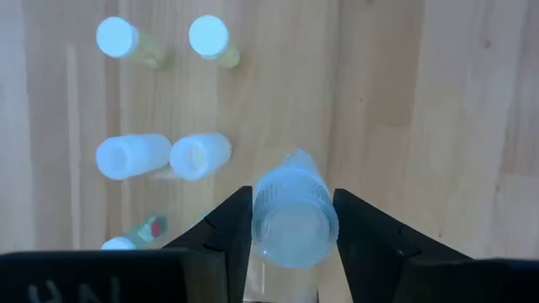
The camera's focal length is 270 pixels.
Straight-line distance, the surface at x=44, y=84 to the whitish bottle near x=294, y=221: 35.0 cm.
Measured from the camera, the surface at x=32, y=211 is 32.3 cm away.
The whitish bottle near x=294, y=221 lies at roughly 9.5 cm from the camera.
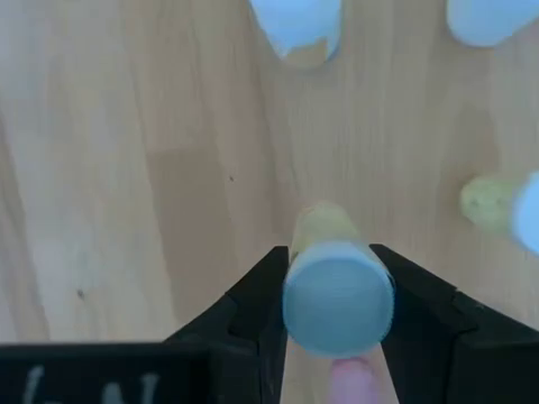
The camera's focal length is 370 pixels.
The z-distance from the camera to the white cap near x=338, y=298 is 7.9 cm.
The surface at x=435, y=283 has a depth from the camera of 7.7 cm.
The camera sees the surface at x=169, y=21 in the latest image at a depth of 22.8 cm.
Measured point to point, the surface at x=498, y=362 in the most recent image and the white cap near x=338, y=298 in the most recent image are 3.6 cm apart.
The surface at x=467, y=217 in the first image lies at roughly 28.7 cm from the camera.
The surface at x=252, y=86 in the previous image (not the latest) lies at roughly 24.3 cm from the camera.
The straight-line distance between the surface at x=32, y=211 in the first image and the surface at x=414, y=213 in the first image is 44.1 cm.
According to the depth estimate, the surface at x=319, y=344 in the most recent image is 8.0 cm from the camera.
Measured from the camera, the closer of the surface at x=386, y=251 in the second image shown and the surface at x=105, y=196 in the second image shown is the surface at x=386, y=251 in the second image shown.
